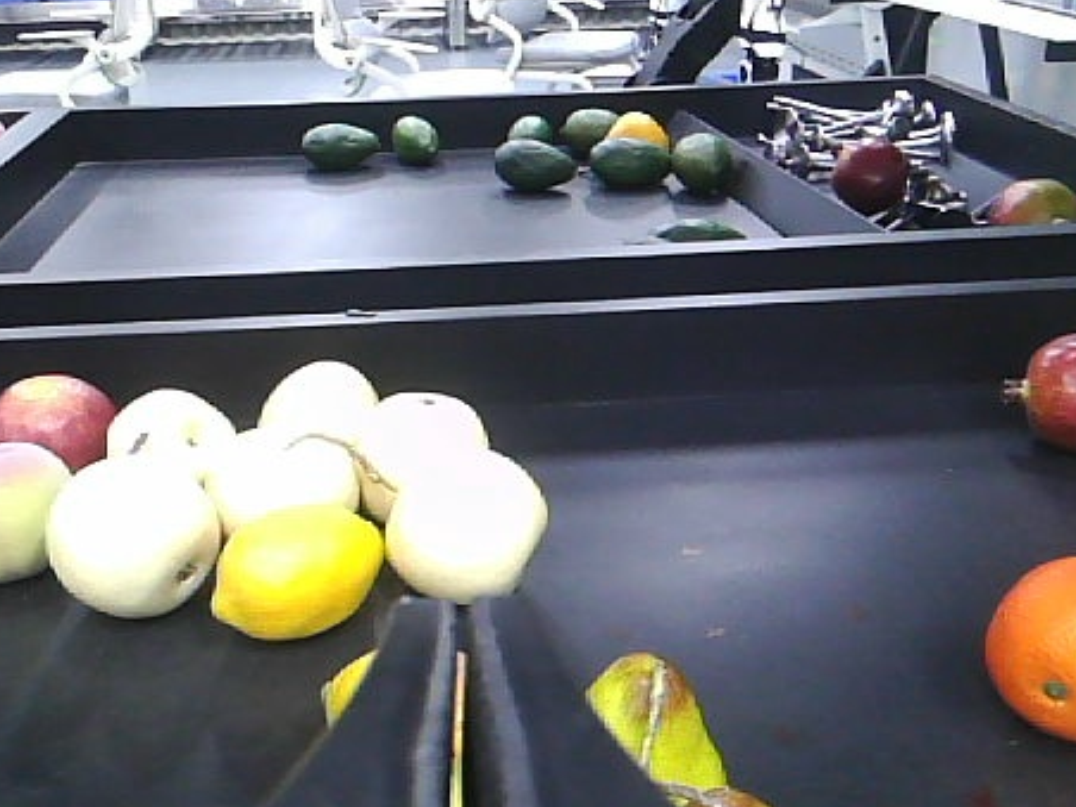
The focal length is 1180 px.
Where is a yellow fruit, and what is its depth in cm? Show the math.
Location: (296, 572)
Endpoints: (217, 572), (377, 572)
Span in pixels = 377 - 217 = 160 px
Real span ≈ 8.0 cm
Depth = focal length × real span / span in pixels = 1180 × 8.0 / 160 = 59.0 cm
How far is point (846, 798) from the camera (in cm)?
48.5
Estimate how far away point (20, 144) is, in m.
1.359
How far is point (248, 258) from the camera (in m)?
1.174
